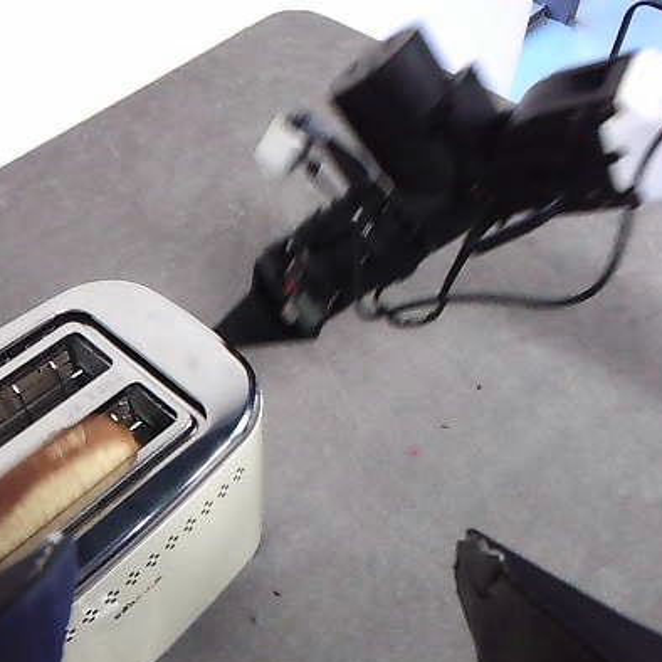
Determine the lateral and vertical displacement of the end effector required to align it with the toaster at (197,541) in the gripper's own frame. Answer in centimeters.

4 cm to the left, 15 cm down.

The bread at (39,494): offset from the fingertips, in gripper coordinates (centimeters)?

10 cm to the left, 9 cm down, 19 cm forward.

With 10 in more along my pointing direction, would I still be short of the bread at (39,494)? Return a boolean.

False

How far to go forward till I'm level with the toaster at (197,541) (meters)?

~0.26 m.

